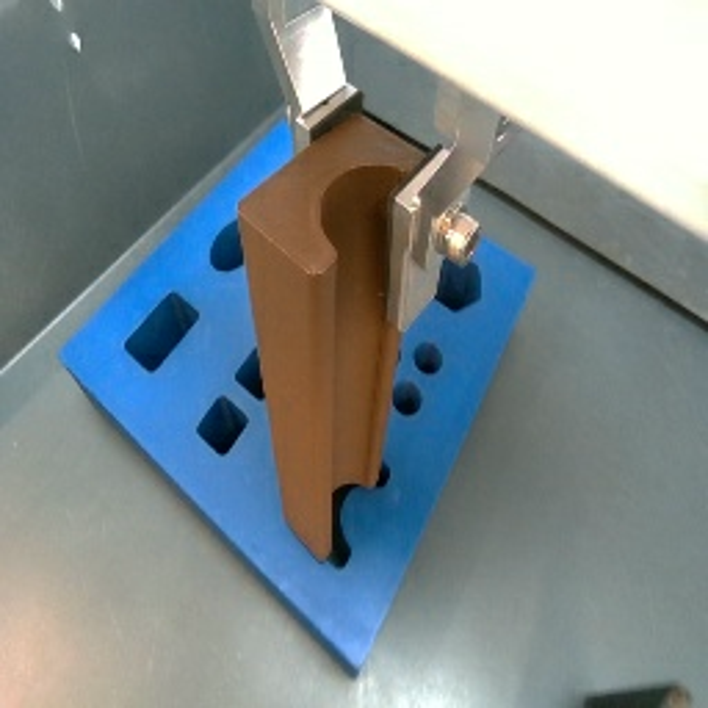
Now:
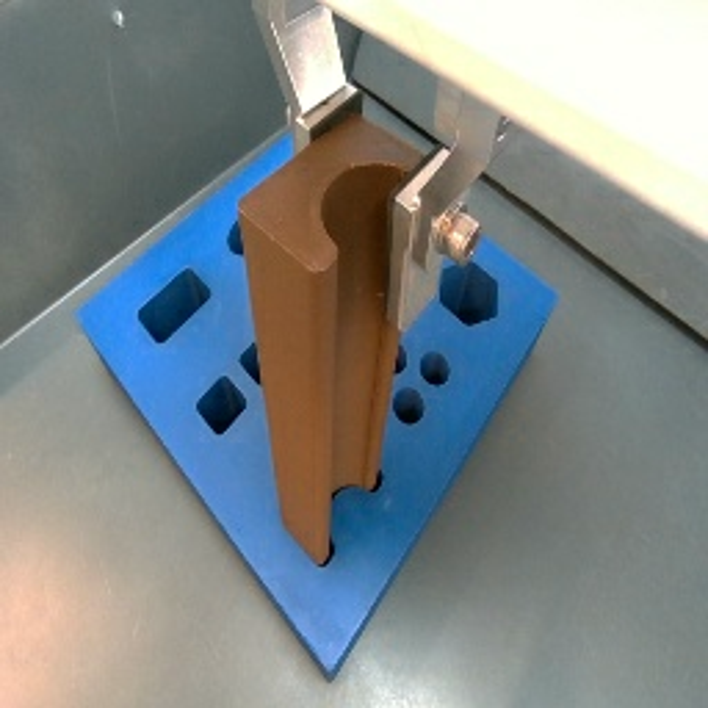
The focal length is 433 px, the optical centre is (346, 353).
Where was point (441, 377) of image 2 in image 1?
[434, 366]
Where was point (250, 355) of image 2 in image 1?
[247, 371]
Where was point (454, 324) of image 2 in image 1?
[442, 312]
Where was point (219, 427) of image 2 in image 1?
[222, 447]
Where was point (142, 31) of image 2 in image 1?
[102, 53]
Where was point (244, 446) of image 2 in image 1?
[249, 463]
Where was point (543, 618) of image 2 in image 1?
[547, 582]
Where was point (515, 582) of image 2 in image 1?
[519, 552]
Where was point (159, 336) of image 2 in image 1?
[149, 364]
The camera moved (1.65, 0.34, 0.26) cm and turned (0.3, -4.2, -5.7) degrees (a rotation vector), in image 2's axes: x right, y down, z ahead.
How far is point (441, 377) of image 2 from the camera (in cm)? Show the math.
Match in image 1: (434, 366)
Lens distortion: small
Without the rotation = (434, 366) rotated by (-0.3, 4.2, 5.7) degrees = (466, 379)
Disparity in x = 466 − 441 = 25 px
Pixels from centre = 466 − 346 = 120 px
Depth = (focal length × move right − pixels from centre × move ahead) ÷ disparity = (433 × 1.65 − 120 × 0.26) ÷ 25 = (714.45 − 31.2) ÷ 25 = 683.25 ÷ 25 = 27.3 cm
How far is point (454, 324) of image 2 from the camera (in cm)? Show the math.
Match in image 1: (442, 312)
Lens distortion: small, but non-square pixels can throw off triangulation
Depth ≈ 28.2 cm
